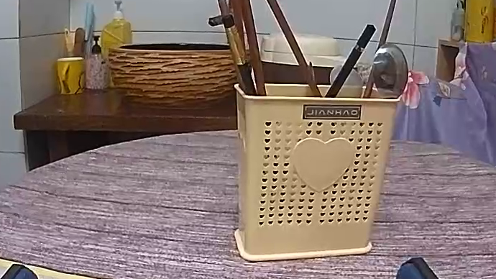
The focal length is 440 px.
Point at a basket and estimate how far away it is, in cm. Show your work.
Pixel: (314, 160)
Endpoints: (238, 172), (384, 173)
Apparent size = √((384 - 238)² + (173 - 172)²) = 146 px
Actual size ≈ 13.6 cm
Distance = focal length · actual size / apparent size = 440 · 13.6 / 146 = 41.0 cm
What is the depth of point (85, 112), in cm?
102.0
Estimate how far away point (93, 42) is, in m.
1.359
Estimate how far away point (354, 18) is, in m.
1.408
